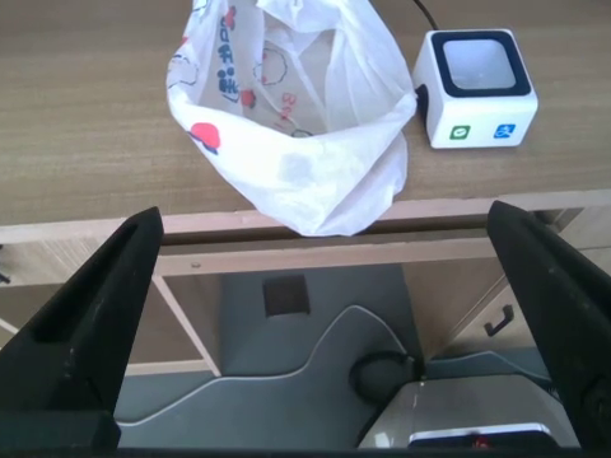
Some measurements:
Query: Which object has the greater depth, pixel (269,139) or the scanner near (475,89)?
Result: The scanner near (475,89).
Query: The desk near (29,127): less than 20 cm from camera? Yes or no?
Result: No.
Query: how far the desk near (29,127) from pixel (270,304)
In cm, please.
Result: Roughly 74.6 cm.
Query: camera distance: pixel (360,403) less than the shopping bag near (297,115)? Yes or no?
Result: No.
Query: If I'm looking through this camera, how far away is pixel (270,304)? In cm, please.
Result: Roughly 108.9 cm.
